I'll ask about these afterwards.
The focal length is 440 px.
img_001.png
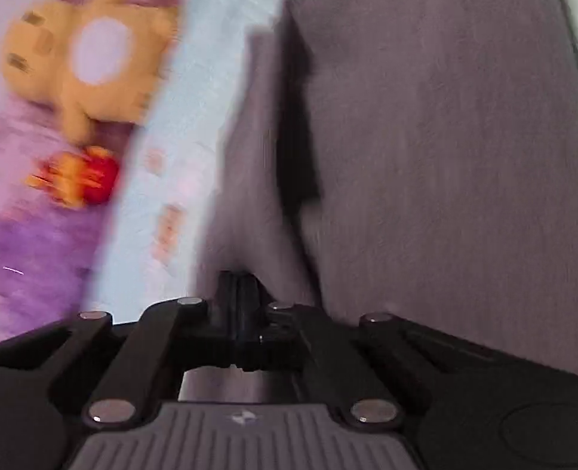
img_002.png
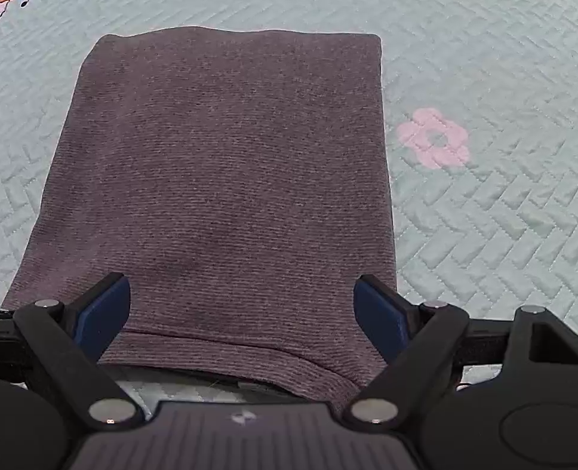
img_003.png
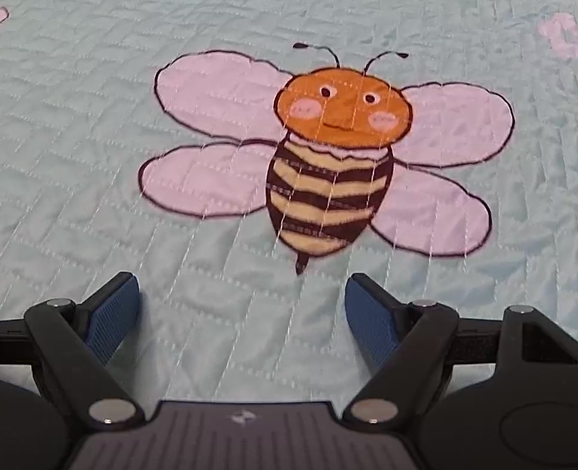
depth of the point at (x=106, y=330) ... 104mm
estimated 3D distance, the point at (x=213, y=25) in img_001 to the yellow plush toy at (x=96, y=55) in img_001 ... 699mm
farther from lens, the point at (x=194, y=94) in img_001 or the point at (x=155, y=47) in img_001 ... The point at (x=155, y=47) in img_001
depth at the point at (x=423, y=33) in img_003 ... 252mm
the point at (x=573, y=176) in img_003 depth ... 194mm
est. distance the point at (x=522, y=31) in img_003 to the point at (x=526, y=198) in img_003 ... 161mm
